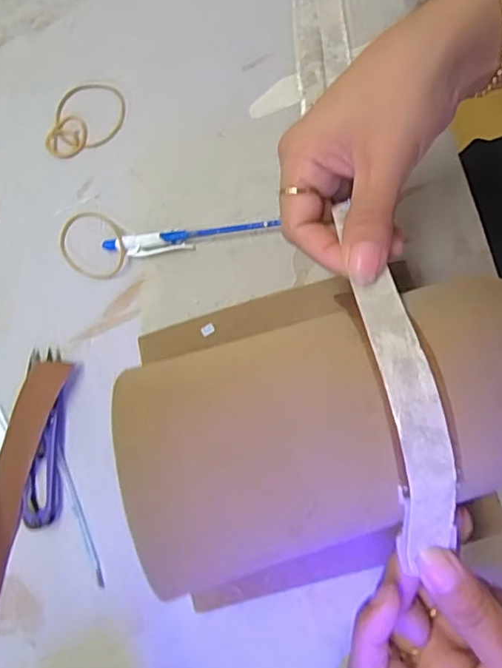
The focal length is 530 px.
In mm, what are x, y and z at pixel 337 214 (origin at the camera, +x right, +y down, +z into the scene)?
(42, -59, 257)

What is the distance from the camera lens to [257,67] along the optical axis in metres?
0.35

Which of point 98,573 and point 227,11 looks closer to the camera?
point 98,573

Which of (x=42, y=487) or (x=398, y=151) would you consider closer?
(x=398, y=151)

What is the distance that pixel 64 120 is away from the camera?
33.6 centimetres

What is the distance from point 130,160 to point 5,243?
0.10m

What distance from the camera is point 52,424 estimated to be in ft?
1.04

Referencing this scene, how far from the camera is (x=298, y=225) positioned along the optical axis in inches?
9.77

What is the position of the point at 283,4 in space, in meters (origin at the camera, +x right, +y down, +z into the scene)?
(0.023, -0.228, 0.347)

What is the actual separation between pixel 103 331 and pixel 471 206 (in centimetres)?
25.0

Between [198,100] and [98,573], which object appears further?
[198,100]

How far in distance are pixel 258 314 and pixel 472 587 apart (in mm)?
172

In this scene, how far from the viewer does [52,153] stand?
335 millimetres

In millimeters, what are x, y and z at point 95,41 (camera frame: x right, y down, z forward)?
(-108, -204, 344)

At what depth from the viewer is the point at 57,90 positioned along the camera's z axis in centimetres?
33.8

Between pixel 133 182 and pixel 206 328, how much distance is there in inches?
4.34

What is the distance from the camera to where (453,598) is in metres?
0.23

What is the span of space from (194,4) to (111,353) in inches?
9.78

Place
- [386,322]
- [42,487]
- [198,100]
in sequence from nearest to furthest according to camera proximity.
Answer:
[386,322]
[42,487]
[198,100]

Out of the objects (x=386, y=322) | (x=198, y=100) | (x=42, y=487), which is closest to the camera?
(x=386, y=322)

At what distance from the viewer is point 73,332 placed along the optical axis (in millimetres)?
327

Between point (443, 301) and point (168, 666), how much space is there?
0.25 m

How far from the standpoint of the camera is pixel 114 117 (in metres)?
0.34
